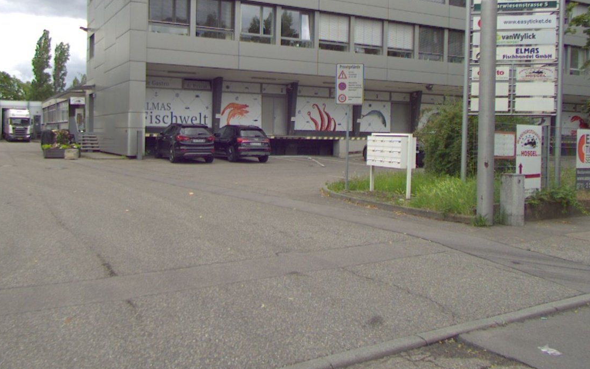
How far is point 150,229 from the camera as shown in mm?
8115

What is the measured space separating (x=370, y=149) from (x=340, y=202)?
5.94ft

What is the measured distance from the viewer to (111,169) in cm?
1856

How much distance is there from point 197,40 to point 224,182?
12539 millimetres

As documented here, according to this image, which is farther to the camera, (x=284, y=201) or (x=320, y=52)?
(x=320, y=52)

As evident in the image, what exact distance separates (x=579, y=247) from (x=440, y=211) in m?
2.28

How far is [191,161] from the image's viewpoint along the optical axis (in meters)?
23.4

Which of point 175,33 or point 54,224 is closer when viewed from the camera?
point 54,224

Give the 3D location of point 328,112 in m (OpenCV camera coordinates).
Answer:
(2.01, -4.31, 33.39)

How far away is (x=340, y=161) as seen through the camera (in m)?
27.8

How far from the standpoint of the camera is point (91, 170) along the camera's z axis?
1779cm

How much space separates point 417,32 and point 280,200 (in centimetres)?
2441

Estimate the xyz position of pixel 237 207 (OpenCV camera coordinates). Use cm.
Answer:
(-116, 45, 1061)

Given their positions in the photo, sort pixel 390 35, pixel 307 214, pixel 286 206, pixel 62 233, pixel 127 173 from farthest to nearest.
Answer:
pixel 390 35 > pixel 127 173 > pixel 286 206 > pixel 307 214 > pixel 62 233

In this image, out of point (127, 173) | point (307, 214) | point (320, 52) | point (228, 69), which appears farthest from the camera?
point (320, 52)

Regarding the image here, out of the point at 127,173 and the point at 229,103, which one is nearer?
the point at 127,173

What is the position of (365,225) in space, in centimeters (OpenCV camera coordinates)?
(116, 66, 928)

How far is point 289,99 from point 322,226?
23.5 meters

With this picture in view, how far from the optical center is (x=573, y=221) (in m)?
10.9

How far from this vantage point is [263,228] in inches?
337

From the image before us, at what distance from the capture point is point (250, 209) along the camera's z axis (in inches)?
411

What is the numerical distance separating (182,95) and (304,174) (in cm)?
1189

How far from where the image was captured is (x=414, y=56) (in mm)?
32821
